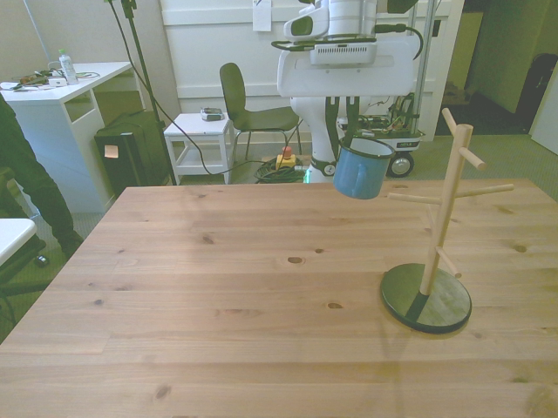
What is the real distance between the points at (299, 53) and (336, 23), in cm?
6.7
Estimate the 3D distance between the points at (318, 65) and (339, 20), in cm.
6.7
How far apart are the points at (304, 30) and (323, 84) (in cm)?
7.7
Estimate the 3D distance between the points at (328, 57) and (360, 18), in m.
0.065
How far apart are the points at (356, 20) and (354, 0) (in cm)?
2.3
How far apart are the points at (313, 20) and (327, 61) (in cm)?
5.8
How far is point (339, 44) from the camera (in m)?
0.472
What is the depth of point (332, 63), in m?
0.496
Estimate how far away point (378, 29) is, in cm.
47.7
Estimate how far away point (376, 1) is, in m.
0.459
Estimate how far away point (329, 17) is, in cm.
45.5
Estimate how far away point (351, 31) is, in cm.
45.4
